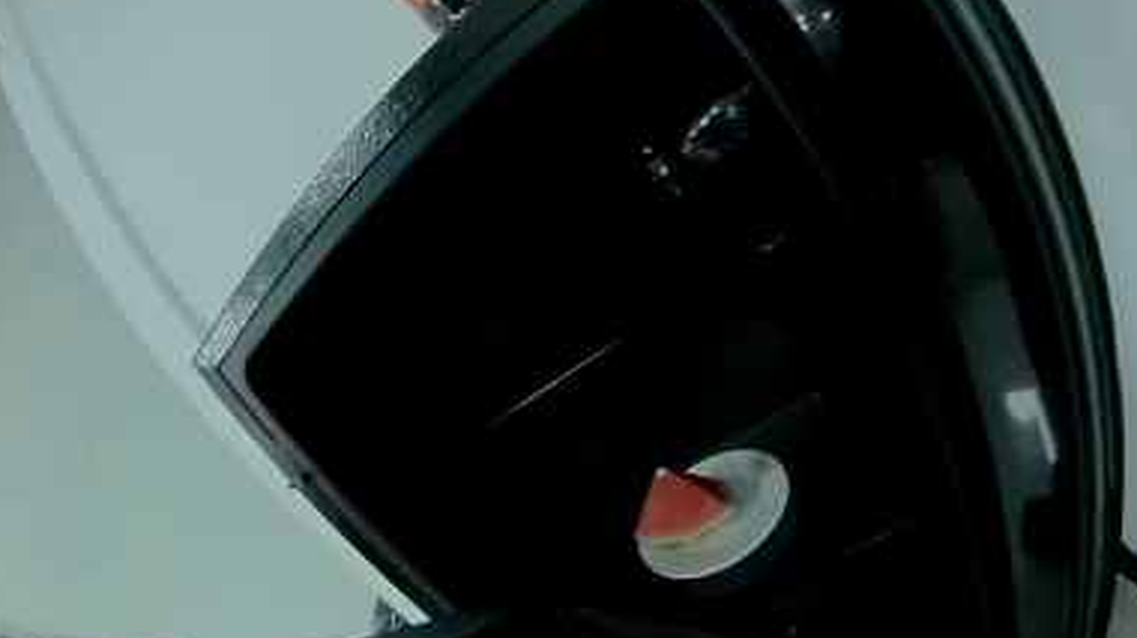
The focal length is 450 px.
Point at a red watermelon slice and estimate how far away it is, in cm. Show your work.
Pixel: (686, 507)
Endpoints: (646, 503), (722, 522)
Span in the image = √((722 - 646)² + (522 - 503)²) = 78 px
True span ≈ 6.9 cm
Depth = focal length × true span / span in the image = 450 × 6.9 / 78 = 39.8 cm
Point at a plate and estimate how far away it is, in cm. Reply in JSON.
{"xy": [752, 480], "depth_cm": 39.6}
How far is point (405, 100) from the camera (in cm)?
17.3
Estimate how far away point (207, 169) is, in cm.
52.3
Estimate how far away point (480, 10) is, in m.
0.153
